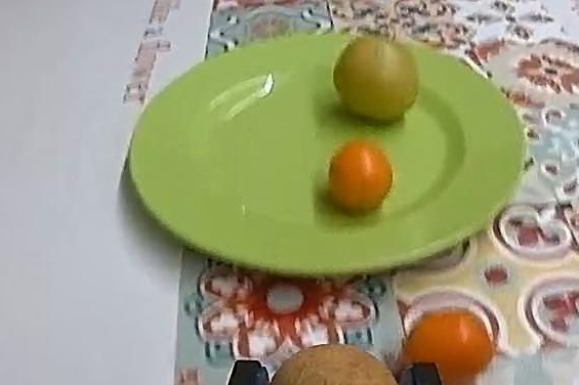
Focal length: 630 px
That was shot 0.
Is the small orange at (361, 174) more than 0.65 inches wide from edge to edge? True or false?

True.

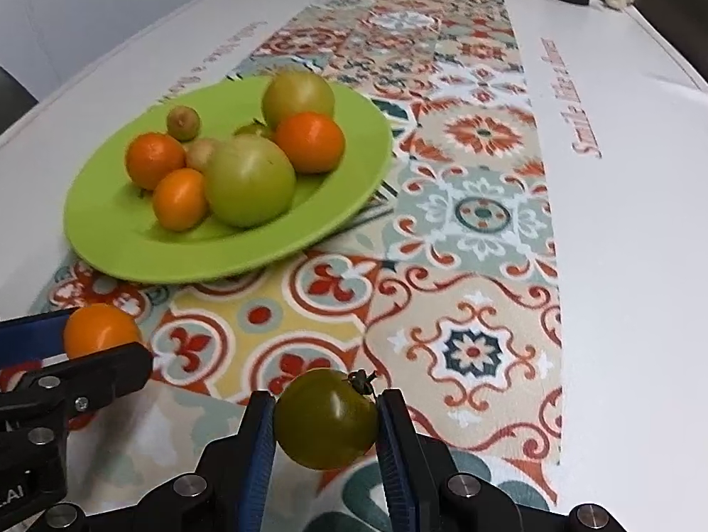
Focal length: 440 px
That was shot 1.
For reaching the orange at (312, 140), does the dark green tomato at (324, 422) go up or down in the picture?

up

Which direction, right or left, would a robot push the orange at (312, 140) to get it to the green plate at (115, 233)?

left

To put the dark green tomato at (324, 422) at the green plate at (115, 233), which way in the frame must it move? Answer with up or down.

up

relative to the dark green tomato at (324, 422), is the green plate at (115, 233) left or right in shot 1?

left

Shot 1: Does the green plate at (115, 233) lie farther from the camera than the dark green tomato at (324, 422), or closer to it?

farther

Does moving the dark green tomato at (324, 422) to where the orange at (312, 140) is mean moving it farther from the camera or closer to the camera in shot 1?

farther

